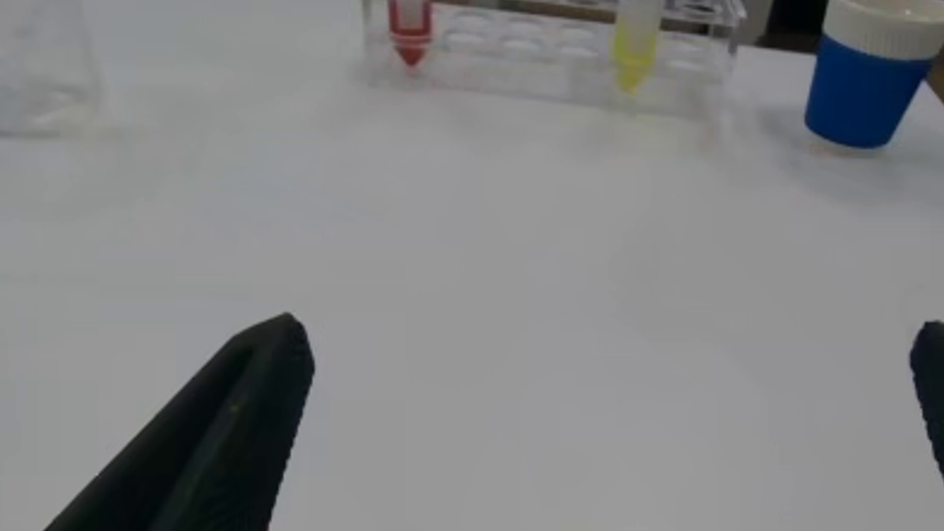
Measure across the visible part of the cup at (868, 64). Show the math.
Actual size: about 6.6 cm
Endpoints: (817, 54), (925, 76)
Size in pixels = sqrt((925 - 817)^2 + (76 - 54)^2) = 110 px
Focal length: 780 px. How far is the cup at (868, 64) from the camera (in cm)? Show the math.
Distance from the camera = focal length * actual size / size in pixels = 780 * 6.6 / 110 = 46.8 cm
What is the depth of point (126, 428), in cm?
28.0
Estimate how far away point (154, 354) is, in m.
0.311
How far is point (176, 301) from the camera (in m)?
0.337
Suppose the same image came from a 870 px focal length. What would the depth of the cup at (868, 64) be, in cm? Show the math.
Distance from the camera = focal length * actual size / size in pixels = 870 * 6.6 / 110 = 52.2 cm
